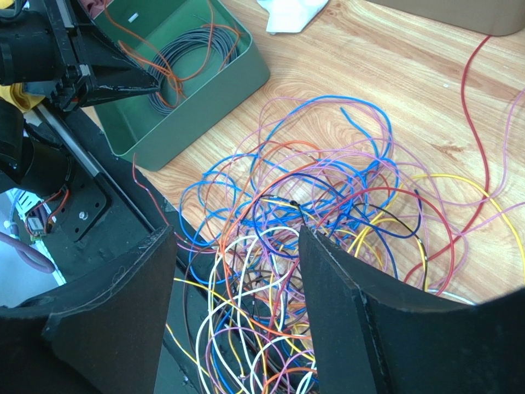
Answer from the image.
**From the camera's view, which way would the grey coil at (193,39) have to be slid to move it toward the gripper, right or left?
Options: right | left**
right

**Counting everything to the gripper's left as seen by the camera, is the grey coil at (193,39) one of the things counted?
Options: yes | no**
yes

